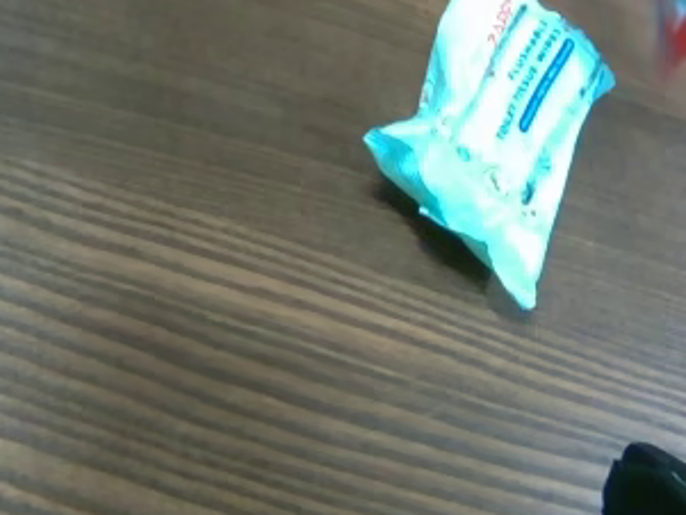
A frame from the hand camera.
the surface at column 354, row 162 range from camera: 28 cm.
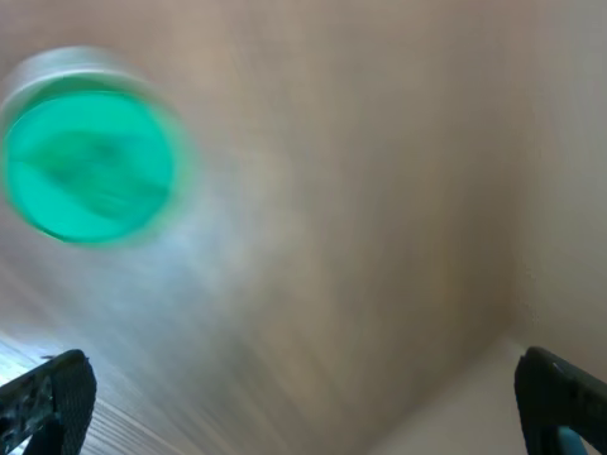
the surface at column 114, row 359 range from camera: 31 cm.
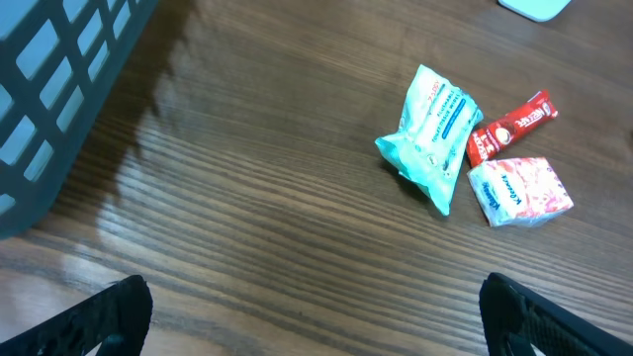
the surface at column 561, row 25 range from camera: 46 cm.
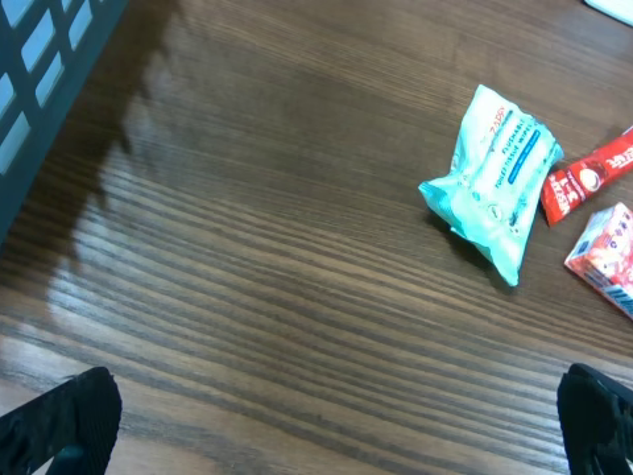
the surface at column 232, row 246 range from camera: 24 cm.
